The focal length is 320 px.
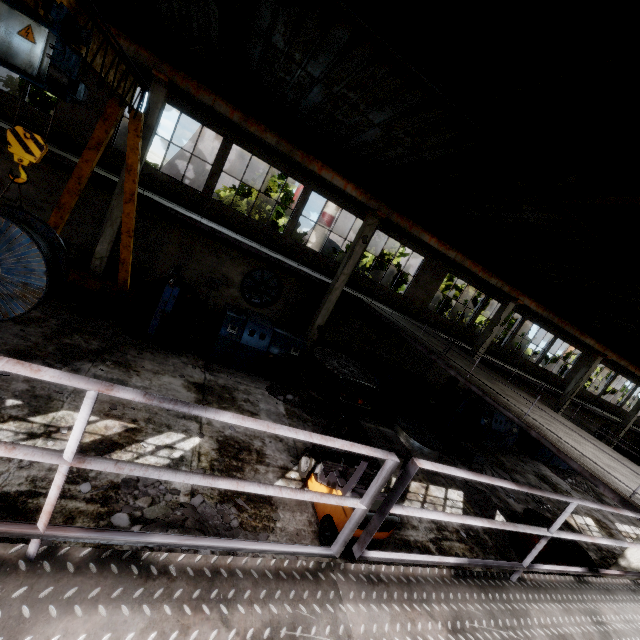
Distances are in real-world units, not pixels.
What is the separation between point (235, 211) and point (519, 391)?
556 inches

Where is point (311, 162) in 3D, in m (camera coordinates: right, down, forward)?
(-0.33, -6.16, 12.52)

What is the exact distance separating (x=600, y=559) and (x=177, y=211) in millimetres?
20545

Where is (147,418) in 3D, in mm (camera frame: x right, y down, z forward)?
(-4049, 2312, 7512)

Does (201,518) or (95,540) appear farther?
(201,518)

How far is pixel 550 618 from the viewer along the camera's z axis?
189cm

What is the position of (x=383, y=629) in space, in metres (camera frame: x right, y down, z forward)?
(0.27, 1.32, 1.36)

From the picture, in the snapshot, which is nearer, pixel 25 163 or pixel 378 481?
pixel 378 481

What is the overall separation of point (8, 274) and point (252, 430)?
6.29 meters

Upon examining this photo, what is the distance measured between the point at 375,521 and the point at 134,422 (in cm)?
740

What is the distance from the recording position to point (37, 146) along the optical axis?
18.1 ft

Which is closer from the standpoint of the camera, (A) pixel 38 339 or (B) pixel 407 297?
(A) pixel 38 339

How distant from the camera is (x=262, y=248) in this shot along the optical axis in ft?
48.1

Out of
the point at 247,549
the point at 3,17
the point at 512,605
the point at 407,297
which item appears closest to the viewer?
the point at 247,549

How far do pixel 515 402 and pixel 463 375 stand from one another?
155cm

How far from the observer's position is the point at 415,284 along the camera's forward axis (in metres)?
19.3

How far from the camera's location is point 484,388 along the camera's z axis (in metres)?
8.48

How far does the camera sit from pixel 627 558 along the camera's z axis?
13.1 ft

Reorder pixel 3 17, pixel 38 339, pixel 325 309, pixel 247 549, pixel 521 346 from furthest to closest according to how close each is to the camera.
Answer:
pixel 521 346, pixel 325 309, pixel 38 339, pixel 3 17, pixel 247 549

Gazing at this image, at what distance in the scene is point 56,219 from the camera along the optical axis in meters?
10.2

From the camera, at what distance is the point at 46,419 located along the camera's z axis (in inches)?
245

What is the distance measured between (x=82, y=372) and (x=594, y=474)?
1114 centimetres

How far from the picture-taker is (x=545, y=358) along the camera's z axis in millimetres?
41844
